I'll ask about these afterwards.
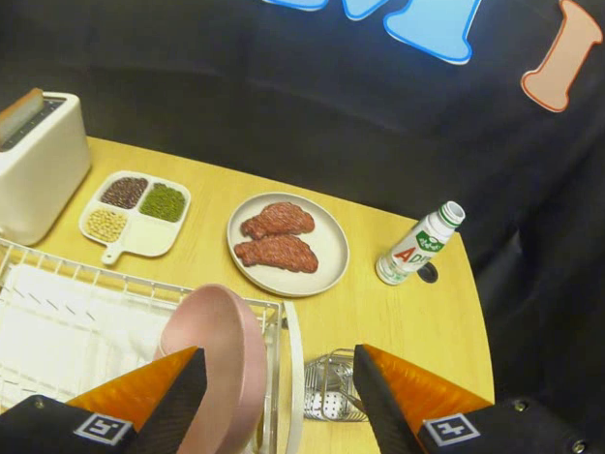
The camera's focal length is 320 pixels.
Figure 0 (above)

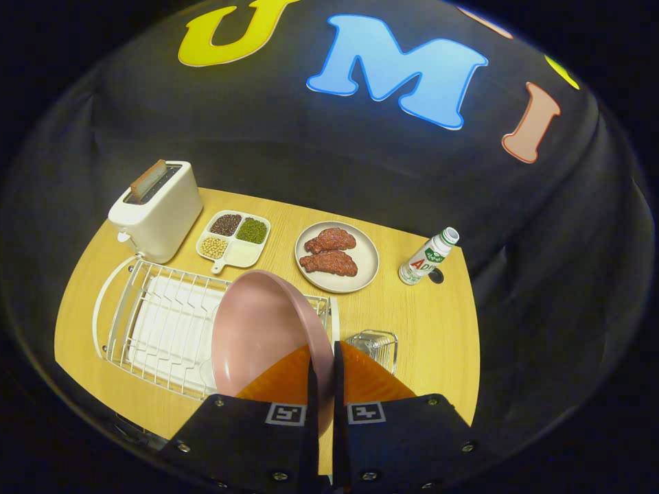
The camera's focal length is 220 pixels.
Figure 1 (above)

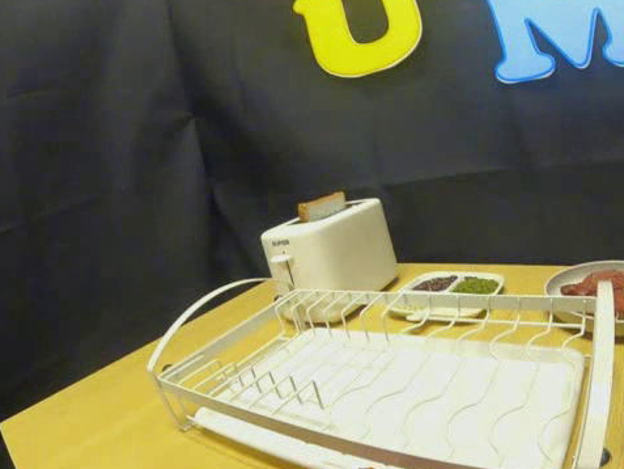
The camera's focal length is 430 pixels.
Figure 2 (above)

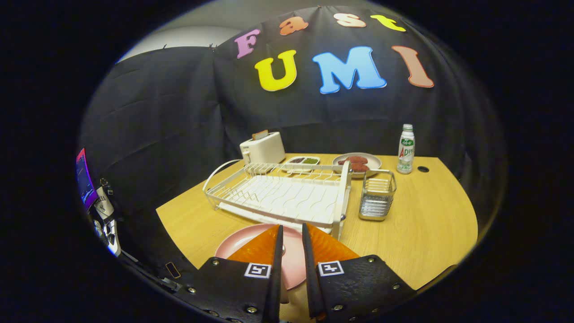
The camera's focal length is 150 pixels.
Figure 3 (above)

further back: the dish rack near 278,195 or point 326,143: Point 326,143
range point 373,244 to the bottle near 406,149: 37.6 centimetres
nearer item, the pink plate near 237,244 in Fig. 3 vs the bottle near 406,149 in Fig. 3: The pink plate
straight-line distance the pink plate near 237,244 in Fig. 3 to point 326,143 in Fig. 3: 69.8 centimetres
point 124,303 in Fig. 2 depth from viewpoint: 96.9 centimetres
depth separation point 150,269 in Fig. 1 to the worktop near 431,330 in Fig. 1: 9.2 centimetres
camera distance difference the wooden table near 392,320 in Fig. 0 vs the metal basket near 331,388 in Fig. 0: 15.2 centimetres
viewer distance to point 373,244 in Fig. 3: 20.7 centimetres
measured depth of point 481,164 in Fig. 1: 45.7 centimetres
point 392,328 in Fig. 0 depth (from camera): 47.4 centimetres
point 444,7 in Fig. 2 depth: 69.3 centimetres
